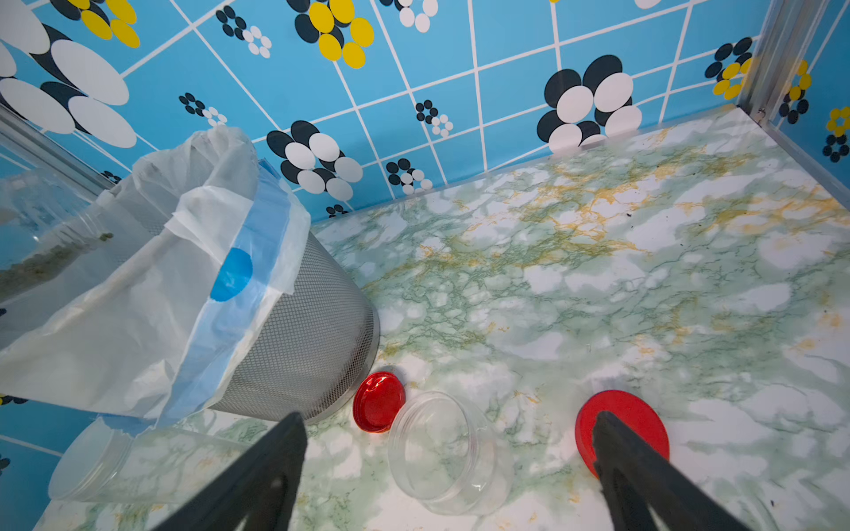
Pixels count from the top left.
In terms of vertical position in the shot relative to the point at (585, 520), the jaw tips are further up.
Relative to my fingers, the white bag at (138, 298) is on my left.
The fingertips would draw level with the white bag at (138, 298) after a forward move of 9 cm.
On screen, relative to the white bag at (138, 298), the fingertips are lower.
